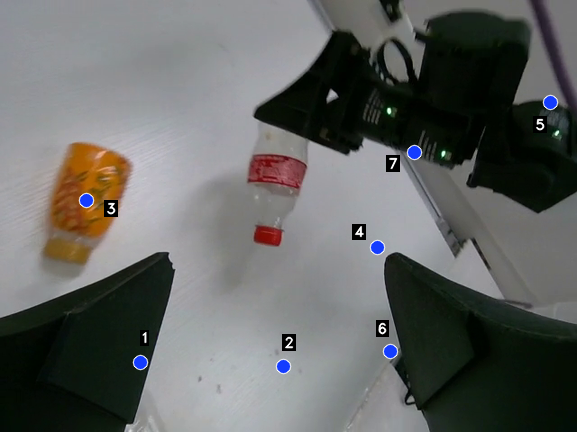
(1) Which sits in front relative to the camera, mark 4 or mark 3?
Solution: mark 3
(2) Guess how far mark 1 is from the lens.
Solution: 4.7in
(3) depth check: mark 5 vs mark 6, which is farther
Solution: mark 6
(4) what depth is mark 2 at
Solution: 18.6in
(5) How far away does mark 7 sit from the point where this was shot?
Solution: 12.4in
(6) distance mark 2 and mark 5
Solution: 16.3in
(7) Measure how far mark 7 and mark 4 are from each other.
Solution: 13.5in
